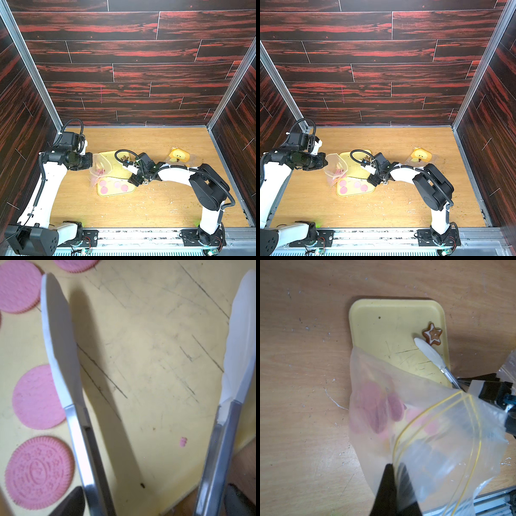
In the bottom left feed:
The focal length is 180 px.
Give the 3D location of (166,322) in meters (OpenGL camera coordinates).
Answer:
(0.031, 0.047, -0.135)

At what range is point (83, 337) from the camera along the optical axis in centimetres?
14.0

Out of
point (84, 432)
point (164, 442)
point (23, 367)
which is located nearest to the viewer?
point (84, 432)

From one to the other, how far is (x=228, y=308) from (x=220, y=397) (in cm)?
6.7

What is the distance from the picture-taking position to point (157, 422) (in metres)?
0.122

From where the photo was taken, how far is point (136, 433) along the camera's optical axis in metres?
0.123

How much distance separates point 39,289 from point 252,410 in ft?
0.593

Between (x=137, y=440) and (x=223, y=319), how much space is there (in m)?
0.108

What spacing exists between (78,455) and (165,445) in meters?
0.057

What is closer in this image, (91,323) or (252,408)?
(252,408)

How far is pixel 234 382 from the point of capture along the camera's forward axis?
0.093 meters

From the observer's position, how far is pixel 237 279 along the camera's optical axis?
135 millimetres

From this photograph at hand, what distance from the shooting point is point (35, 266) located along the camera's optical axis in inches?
6.02

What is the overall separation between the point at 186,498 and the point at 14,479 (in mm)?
114

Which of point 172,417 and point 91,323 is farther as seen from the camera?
point 91,323

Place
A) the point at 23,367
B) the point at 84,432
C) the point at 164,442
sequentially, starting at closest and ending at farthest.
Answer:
1. the point at 84,432
2. the point at 164,442
3. the point at 23,367

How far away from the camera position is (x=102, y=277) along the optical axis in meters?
0.148

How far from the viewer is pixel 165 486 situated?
114 mm

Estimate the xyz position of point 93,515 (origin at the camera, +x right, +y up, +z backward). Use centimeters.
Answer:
(-1.6, -5.7, -8.7)

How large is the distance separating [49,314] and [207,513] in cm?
13.4

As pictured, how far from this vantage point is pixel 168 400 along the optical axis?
0.124 m

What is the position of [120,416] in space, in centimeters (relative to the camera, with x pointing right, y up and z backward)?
(-0.4, -1.9, -12.6)

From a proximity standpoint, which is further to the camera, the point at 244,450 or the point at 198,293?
the point at 198,293
